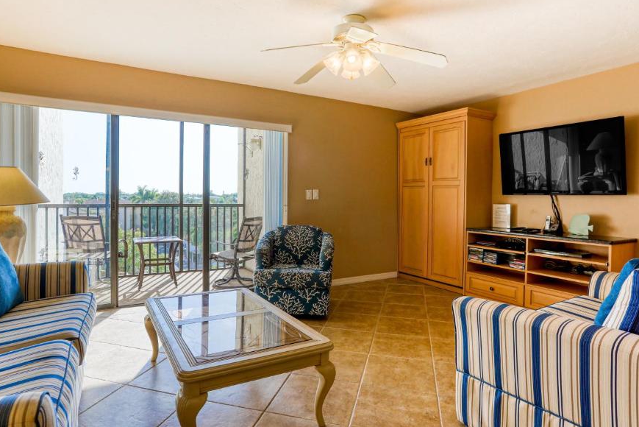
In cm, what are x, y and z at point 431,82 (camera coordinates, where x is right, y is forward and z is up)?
(115, 388, 135)

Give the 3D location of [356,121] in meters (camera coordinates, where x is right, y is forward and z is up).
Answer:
(0.46, 4.75, 1.16)

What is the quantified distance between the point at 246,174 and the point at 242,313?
242cm

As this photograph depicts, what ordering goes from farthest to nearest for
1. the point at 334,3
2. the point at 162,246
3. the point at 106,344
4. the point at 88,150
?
the point at 162,246 → the point at 88,150 → the point at 106,344 → the point at 334,3

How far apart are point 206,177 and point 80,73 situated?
1.46 metres

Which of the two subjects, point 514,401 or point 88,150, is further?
point 88,150

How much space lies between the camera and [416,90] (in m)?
4.18

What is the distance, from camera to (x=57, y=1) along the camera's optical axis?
2282mm

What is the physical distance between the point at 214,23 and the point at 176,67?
1.07 metres

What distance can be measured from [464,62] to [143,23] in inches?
103

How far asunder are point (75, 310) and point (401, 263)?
3948 millimetres

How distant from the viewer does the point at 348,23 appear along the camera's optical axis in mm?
2349

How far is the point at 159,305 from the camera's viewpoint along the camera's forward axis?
2.31 meters

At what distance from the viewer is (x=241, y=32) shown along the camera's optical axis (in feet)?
8.93

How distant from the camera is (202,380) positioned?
1469 millimetres

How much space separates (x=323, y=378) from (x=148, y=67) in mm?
3188

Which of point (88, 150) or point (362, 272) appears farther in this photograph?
point (362, 272)

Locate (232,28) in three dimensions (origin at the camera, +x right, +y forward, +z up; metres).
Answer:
(-0.62, 2.65, 1.33)

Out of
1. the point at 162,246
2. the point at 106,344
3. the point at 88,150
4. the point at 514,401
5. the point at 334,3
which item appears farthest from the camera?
the point at 162,246

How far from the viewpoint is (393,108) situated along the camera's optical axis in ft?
16.5

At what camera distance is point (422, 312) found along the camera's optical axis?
366 centimetres

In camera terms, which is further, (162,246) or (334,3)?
(162,246)

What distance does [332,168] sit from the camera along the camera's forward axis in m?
4.60
